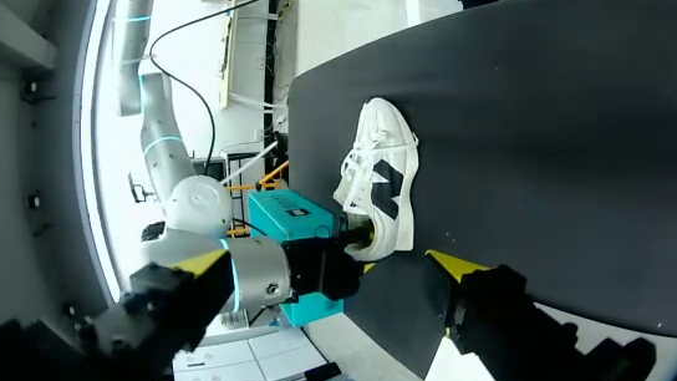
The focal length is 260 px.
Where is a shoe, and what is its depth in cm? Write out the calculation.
Pixel: (377, 176)
Endpoints: (369, 262), (382, 97)
Size in pixels = sqrt((382 - 369)^2 + (262 - 97)^2) = 166 px
True size ≈ 28.5 cm
Depth = focal length * true size / size in pixels = 260 * 28.5 / 166 = 44.6 cm
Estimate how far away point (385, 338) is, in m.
0.510
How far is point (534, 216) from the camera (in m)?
0.246
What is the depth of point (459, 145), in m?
0.351
